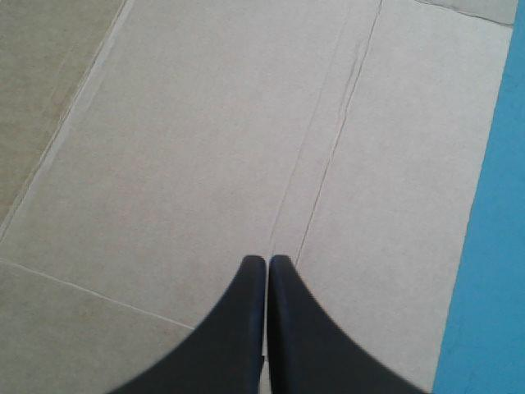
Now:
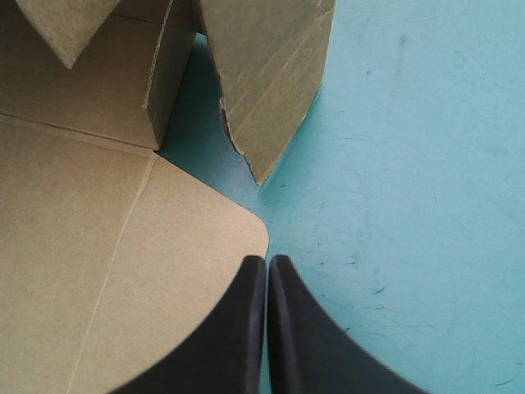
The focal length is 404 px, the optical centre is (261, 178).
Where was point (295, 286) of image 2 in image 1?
on the gripper
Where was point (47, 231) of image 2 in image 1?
[67, 176]
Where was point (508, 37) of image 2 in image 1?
out of view
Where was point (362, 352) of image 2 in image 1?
on the gripper
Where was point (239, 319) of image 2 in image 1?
on the gripper
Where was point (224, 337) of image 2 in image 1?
on the gripper
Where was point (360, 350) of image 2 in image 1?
on the gripper
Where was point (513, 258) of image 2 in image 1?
out of view
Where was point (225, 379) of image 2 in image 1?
on the gripper
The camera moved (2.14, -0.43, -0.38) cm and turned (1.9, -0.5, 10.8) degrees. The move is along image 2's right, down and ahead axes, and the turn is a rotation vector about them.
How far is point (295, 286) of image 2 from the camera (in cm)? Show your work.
In image 1: it moves with the camera, so can't triangulate
Estimated depth ~ 9.8 cm
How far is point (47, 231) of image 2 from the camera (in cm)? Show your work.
In image 1: (67, 176)
Lens distortion: small
Without the rotation = (67, 176) rotated by (-1.9, 0.5, -10.8) degrees = (75, 225)
Parallax in x = 75 - 47 = 28 px
Pixels from centre = 75 - 261 = -186 px
Depth = (focal length * move right - pixels from centre * move ahead) / parallax = (404 * 2.14 - (-186) * (-0.38)) / 28 = (864.56 - 70.68) / 28 = 793.88 / 28 = 28.4 cm
